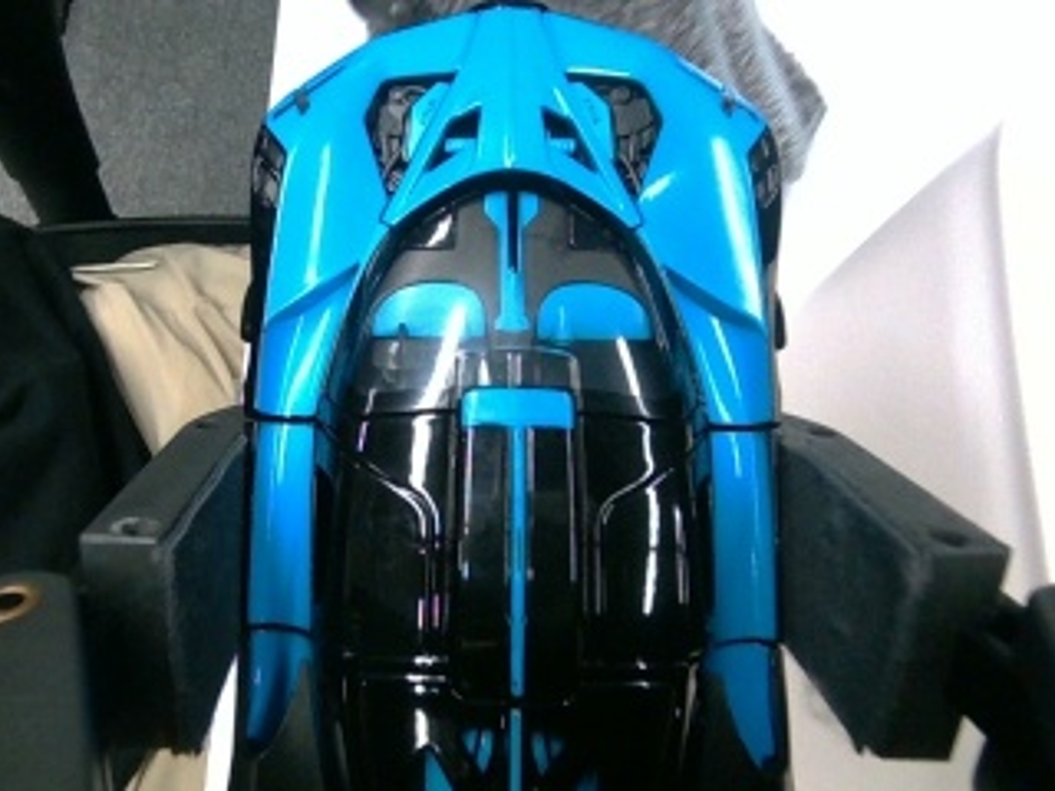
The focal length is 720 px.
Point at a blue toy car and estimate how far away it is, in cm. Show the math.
Pixel: (512, 321)
Opposite edges: (249, 398), (773, 394)
Span in pixels = √((773 − 249)² + (398 − 394)²) = 524 px
True span ≈ 6.0 cm
Distance from the camera = focal length × true span ÷ span in pixels = 720 × 6.0 ÷ 524 = 8.2 cm
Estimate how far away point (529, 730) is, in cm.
7.6
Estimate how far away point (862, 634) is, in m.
0.071
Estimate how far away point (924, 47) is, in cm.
31.6
